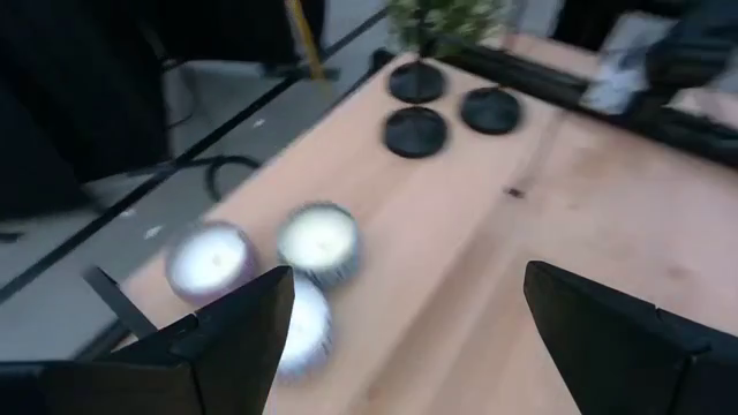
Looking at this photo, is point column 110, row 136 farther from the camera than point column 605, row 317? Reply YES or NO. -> YES
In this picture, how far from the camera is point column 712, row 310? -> I'd estimate 0.402 m.
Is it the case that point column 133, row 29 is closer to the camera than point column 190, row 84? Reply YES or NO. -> YES
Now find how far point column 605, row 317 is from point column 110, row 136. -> It comes to 1.948 m.
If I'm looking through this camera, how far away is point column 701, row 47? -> Estimated at 0.454 m.
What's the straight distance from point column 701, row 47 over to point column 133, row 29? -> About 1.848 m, straight-line.
